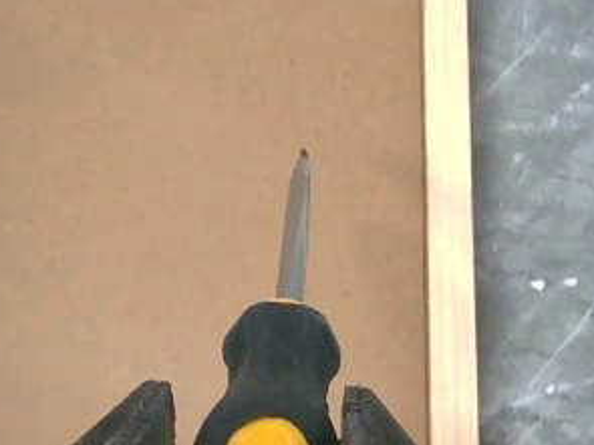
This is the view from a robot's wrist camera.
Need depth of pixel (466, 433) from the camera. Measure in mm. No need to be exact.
The camera is 267 mm from pixel (466, 433).
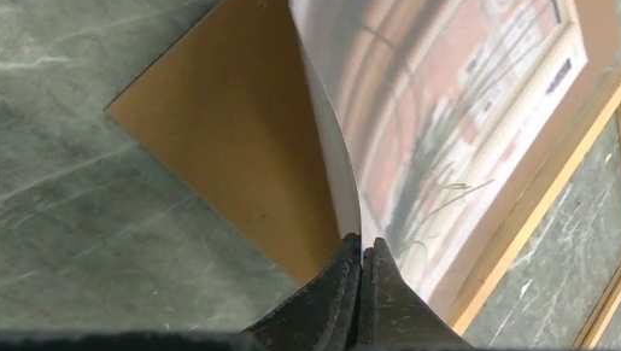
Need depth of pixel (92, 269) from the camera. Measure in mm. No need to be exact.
The camera is 251 mm from pixel (92, 269).
